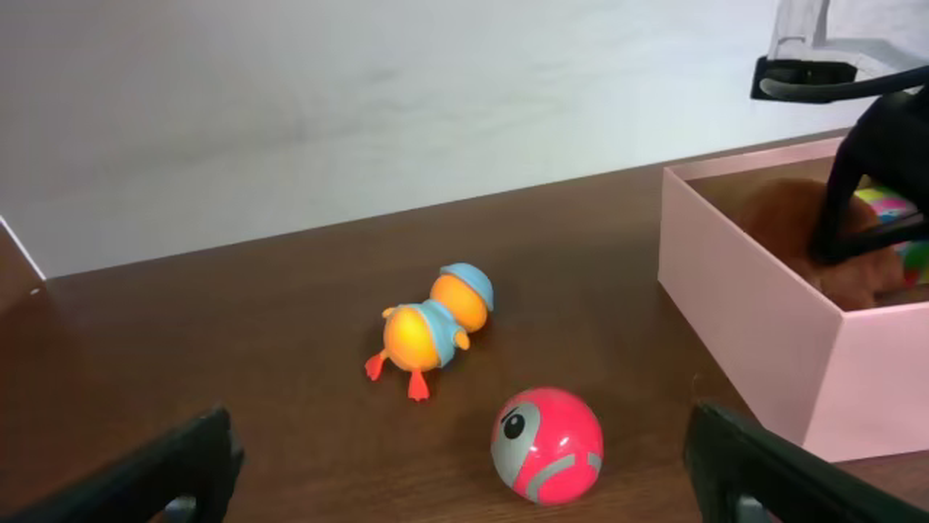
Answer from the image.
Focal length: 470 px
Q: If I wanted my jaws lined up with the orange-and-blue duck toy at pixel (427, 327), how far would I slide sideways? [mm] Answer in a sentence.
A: With respect to the gripper tips, the lateral displacement of the orange-and-blue duck toy at pixel (427, 327) is 28 millimetres to the left.
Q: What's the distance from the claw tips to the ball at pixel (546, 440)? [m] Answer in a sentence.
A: Distance from the claw tips to the ball at pixel (546, 440) is estimated at 0.145 metres.
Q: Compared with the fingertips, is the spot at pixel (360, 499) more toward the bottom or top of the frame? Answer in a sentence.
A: The spot at pixel (360, 499) is closer to the bottom edge than the fingertips.
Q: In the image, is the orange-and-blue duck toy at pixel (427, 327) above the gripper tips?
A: Yes.
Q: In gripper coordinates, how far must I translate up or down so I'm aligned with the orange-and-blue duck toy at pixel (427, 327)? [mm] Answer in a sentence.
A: The up/down offset of the orange-and-blue duck toy at pixel (427, 327) from the tool axis, in the end effector's frame, is 117 millimetres down.
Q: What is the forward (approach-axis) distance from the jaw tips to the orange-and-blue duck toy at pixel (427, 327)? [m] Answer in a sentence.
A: The fingertips would draw even with the orange-and-blue duck toy at pixel (427, 327) after a forward move of 0.210 metres.
